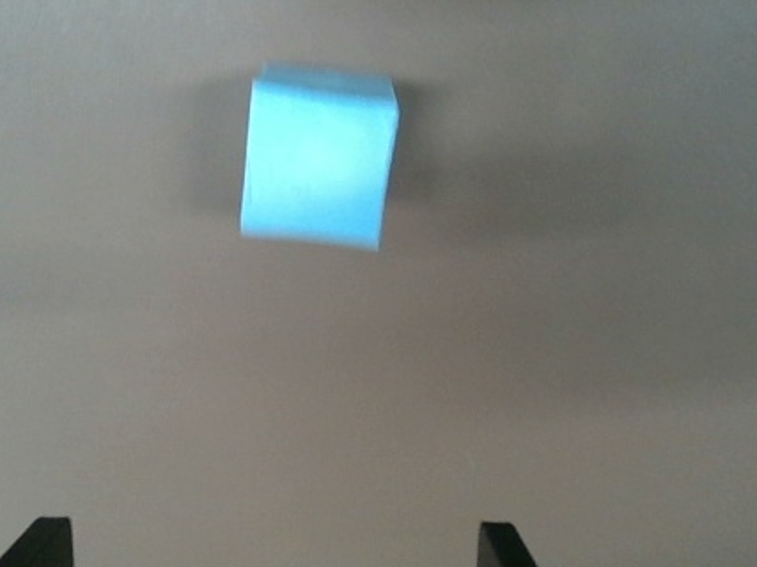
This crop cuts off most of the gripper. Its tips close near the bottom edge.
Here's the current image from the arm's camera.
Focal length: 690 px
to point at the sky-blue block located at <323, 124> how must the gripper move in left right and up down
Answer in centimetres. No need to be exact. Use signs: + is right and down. (+1, -12)
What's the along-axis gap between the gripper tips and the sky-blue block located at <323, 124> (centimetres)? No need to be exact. 12
